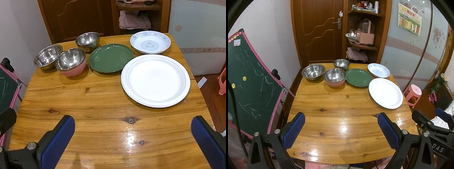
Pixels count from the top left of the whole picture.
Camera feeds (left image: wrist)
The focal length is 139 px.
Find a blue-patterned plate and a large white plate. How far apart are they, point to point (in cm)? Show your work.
Blue-patterned plate: pixel (150, 42), depth ≈ 61.4 cm
Large white plate: pixel (155, 83), depth ≈ 45.5 cm
Gap in the image plane ≈ 17.9 cm
Depth gap = 61.4 − 45.5 = 15.9 cm
Straight-line distance = √(gap in the image plane² + depth gap²) = √(17.9² + 15.9²) = 23.9 cm
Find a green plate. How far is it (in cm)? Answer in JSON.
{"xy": [111, 58], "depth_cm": 54.4}
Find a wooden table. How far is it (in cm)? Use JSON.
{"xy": [98, 101], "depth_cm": 41.5}
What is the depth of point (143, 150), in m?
0.308
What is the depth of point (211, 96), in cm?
118.6
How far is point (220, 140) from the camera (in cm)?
7.1
